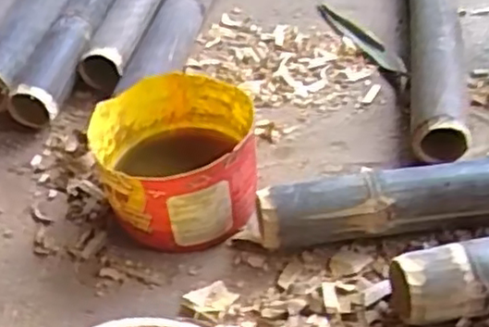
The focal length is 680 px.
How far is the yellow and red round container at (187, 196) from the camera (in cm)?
65.5
